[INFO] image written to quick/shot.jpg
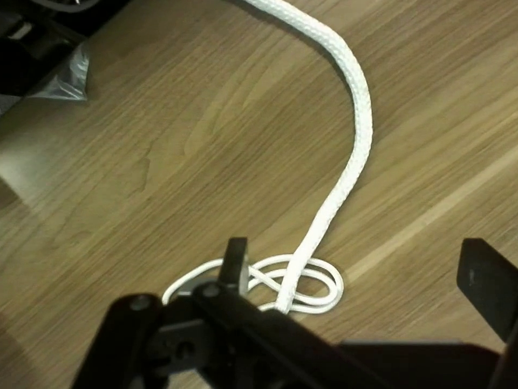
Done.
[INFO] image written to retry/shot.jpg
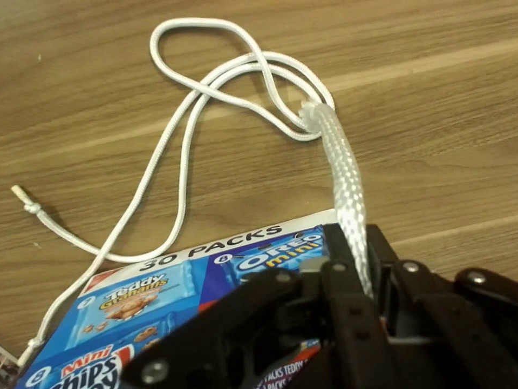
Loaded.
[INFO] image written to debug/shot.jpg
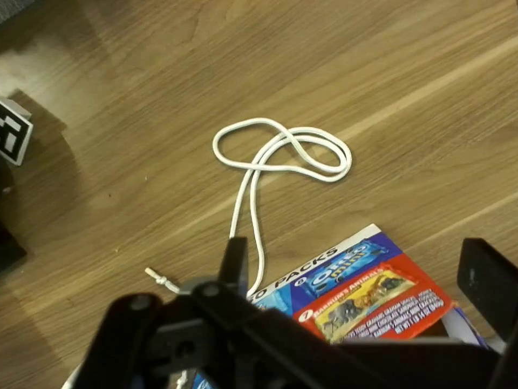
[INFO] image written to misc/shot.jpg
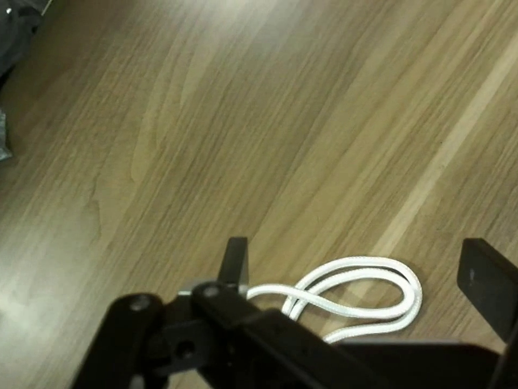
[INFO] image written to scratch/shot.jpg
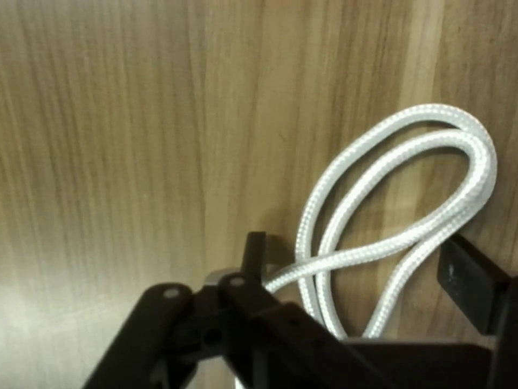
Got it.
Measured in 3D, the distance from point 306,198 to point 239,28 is three inches.
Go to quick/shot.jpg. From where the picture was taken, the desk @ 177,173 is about thirteen inches away.
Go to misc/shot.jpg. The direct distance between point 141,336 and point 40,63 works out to ten inches.
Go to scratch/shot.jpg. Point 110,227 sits seven inches from the camera.
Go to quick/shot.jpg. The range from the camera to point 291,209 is thirteen inches.
